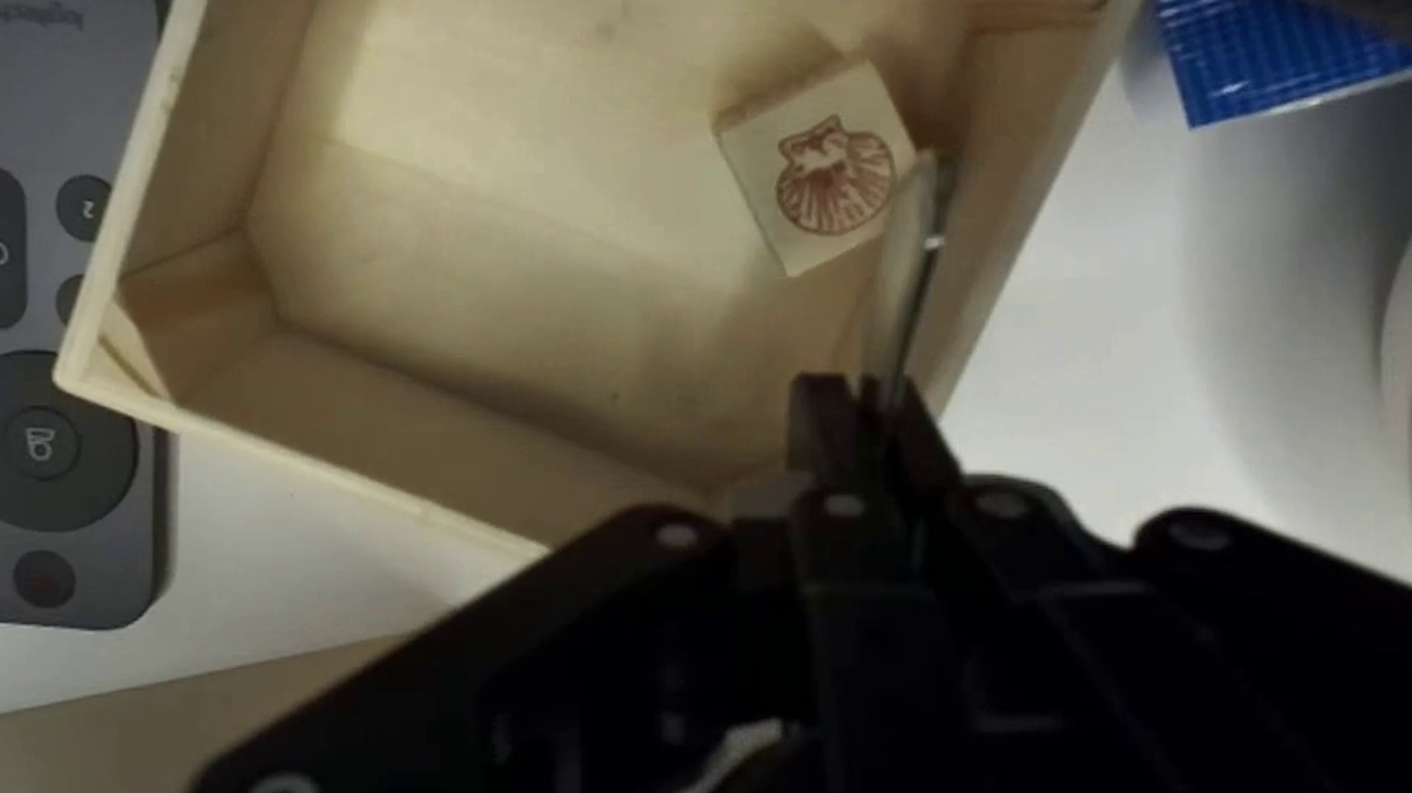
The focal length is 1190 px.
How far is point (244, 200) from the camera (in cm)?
23.2
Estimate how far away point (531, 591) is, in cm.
11.1
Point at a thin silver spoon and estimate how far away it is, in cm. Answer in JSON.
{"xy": [906, 286], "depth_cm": 15.7}
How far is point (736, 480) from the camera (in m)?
0.250
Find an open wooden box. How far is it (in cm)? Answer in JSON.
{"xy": [317, 456], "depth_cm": 19.7}
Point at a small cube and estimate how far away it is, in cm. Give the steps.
Location: (825, 179)
Opposite edges: (745, 201), (905, 124)
Span in pixels = sqrt((905 - 745)**2 + (201 - 124)**2) = 178 px
Actual span ~ 3.0 cm
Distance from the camera = focal length * actual span / span in pixels = 1190 * 3.0 / 178 = 20.1 cm
